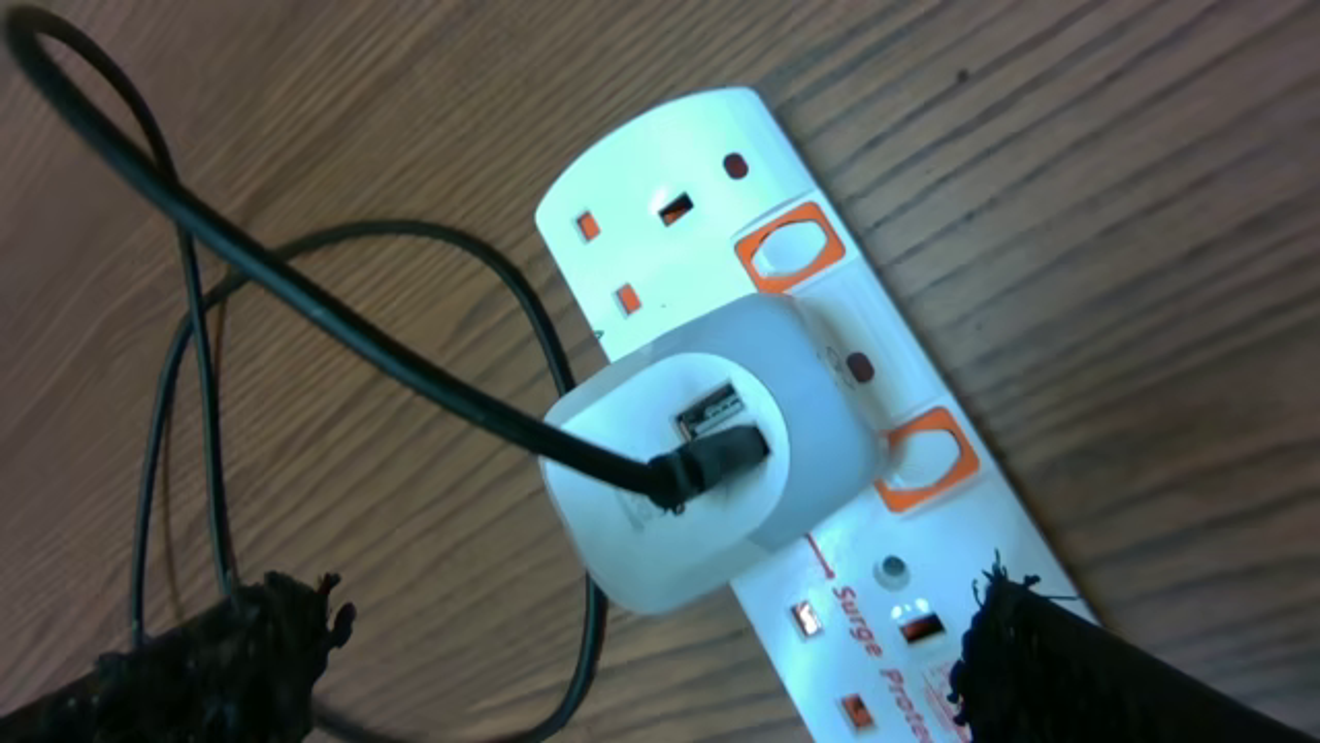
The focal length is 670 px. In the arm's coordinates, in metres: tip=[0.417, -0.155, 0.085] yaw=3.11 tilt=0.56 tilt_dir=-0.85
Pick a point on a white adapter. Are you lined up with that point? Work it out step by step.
White adapter: pixel (727, 541)
Where the gripper would land: (722, 550)
Error right in the picture ≈ 0.001 m
Error up in the picture ≈ 0.002 m
Picture right, in the arm's axes = (cos(yaw), sin(yaw)) = (cos(3.11), sin(3.11)) = (-1.000, 0.032)
Picture up, in the arm's axes = (-sin(yaw), cos(yaw)) = (-0.032, -1.000)
Move = error right · picture right + error up · picture up = 0.001 · (-1.000, 0.032) + 0.002 · (-0.032, -1.000) = (-0.001, -0.002) m
New position = tip + move = (0.417, -0.155) + (-0.001, -0.002) = (0.416, -0.157) m
Length of the move = √((-0.001)² + (-0.002)²) = 0.002 m
Lined up (within 0.02 m)? 0.002 < 0.02, so yes
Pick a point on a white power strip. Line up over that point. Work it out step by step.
White power strip: pixel (702, 153)
Where the gripper would land: (722, 550)
Error right in the picture ≈ -0.017 m
Error up in the picture ≈ 0.085 m
Picture right, in the arm's axes = (cos(yaw), sin(yaw)) = (cos(3.11), sin(3.11)) = (-1.000, 0.032)
Picture up, in the arm's axes = (-sin(yaw), cos(yaw)) = (-0.032, -1.000)
Move = error right · picture right + error up · picture up = -0.017 · (-1.000, 0.032) + 0.085 · (-0.032, -1.000) = (0.014, -0.086) m
New position = tip + move = (0.417, -0.155) + (0.014, -0.086) = (0.431, -0.241) m
Length of the move = √(0.014² + (-0.086)²) = 0.087 m
Lined up already (within 0.02 m)? 0.087 ≥ 0.02, so no
